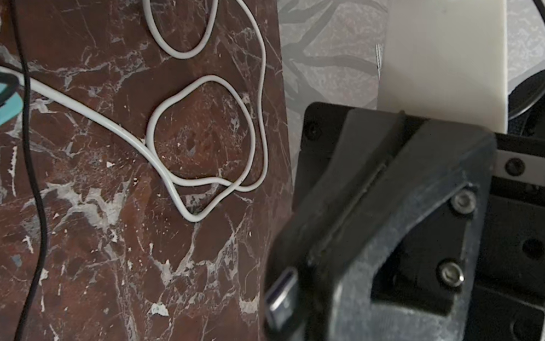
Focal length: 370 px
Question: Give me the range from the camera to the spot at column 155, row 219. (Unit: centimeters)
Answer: ~39.1 cm.

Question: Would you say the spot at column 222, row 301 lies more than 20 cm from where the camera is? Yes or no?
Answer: Yes.

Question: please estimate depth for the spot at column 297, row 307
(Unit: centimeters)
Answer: ~7.0 cm.

